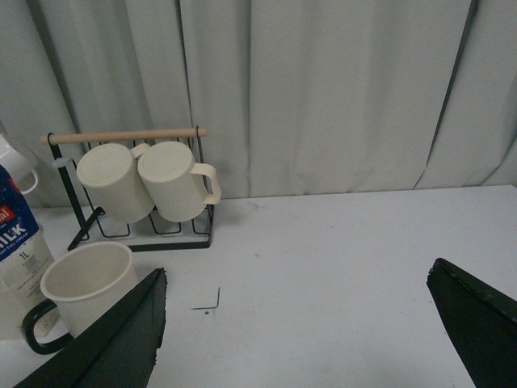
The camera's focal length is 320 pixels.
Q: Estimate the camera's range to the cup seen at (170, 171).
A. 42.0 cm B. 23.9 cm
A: A
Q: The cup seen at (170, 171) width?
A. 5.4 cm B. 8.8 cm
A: B
